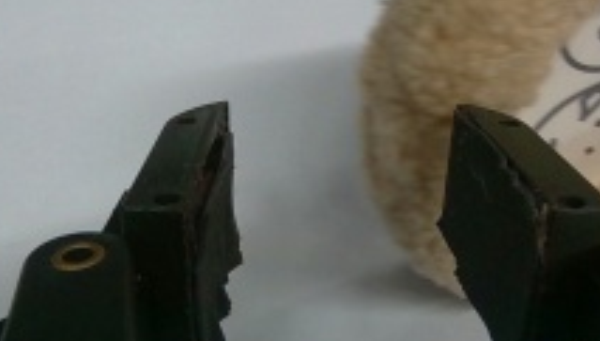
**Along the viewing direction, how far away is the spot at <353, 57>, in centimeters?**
21.7 centimeters

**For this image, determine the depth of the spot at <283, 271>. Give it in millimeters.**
170 millimeters

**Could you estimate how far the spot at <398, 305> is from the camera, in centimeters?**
16.8 centimeters

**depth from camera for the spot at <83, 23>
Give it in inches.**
8.4 inches

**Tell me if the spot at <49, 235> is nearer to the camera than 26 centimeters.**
yes

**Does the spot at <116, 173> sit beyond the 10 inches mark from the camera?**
no

